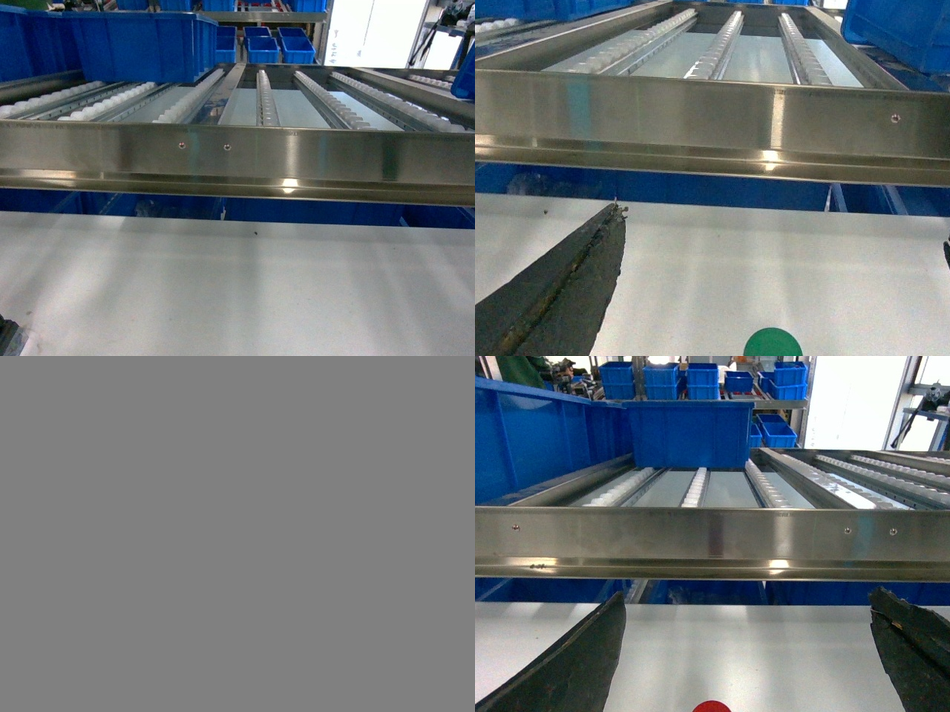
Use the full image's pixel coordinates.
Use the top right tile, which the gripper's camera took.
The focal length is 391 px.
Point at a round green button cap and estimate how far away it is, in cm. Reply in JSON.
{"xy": [772, 342], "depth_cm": 25.1}
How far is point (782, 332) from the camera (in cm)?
25.7
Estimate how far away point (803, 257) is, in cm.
40.9
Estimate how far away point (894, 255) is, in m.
0.42
